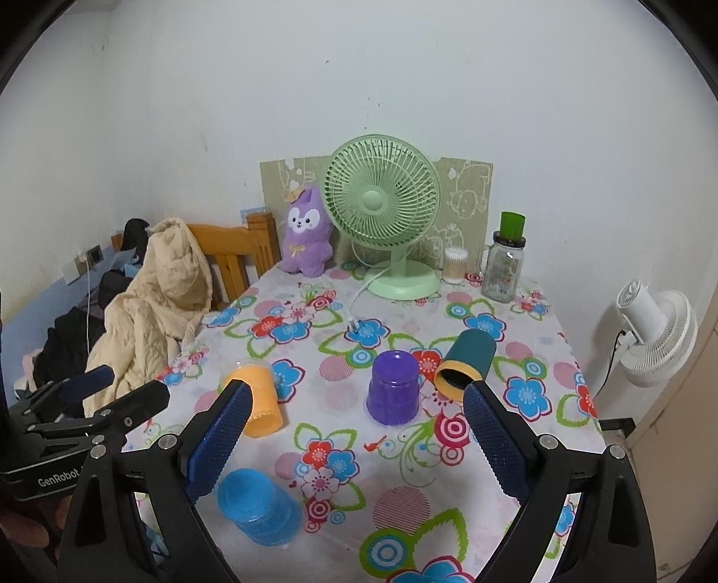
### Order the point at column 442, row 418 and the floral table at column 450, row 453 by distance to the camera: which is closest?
The nearer one is the floral table at column 450, row 453.

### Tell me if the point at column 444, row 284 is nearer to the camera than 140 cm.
yep

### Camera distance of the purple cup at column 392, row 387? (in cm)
Depth: 28.2 cm.

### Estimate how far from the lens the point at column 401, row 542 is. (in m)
0.182 m from the camera.

